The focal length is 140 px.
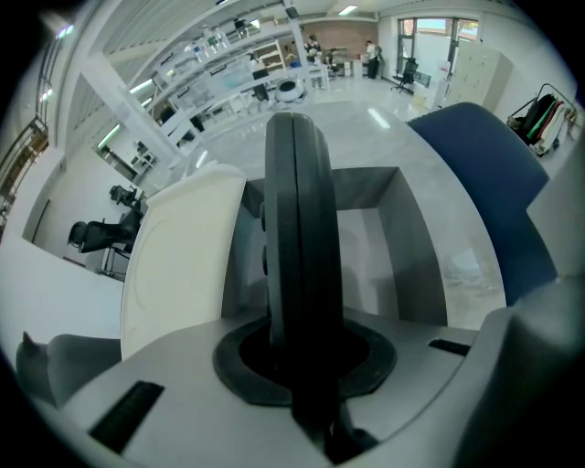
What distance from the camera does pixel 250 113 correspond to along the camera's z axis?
4.531 ft

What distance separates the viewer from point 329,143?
7.99 inches

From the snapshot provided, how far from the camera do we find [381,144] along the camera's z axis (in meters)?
0.18

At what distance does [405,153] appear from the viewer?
16.4cm

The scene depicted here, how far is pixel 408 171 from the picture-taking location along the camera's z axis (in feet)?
0.49
